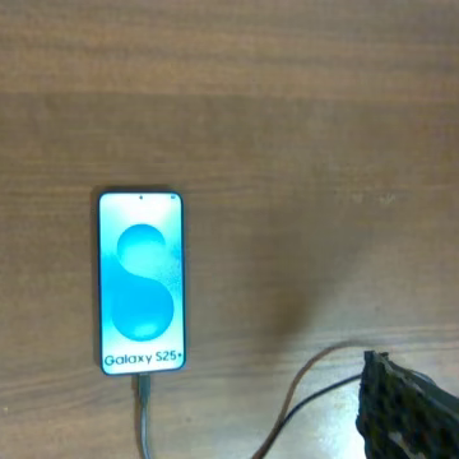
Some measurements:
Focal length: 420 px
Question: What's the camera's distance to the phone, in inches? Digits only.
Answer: 14.3

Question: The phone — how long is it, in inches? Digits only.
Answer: 6.1

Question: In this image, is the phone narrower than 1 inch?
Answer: No.

